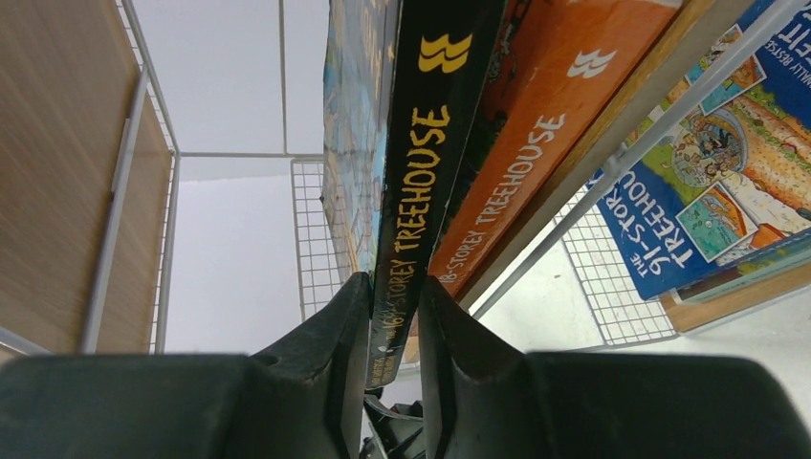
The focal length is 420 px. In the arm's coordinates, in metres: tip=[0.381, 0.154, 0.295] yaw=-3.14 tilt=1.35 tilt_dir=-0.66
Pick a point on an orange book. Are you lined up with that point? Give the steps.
Orange book: at (536, 124)
Spot straight below the gripper: (462, 272)
Offset right in the image ≈ 0.054 m
Offset up in the image ≈ 0.053 m
Image right, in the arm's axes = (cos(yaw), sin(yaw)) = (cos(-3.14), sin(-3.14)) = (-1.000, -0.002)
Image up, in the arm's axes = (-sin(yaw), cos(yaw)) = (0.002, -1.000)
Move = offset right * image right + offset up * image up = 0.054 * (-1.000, -0.002) + 0.053 * (0.002, -1.000) = (-0.054, -0.053) m
Target = tip + move = (0.381, 0.154) + (-0.054, -0.053) = (0.327, 0.101) m
Length of the move = sqrt((-0.054)^2 + (-0.053)^2) = 0.076 m
Lined up (within 0.02 m)? 0.076 >= 0.02, so no
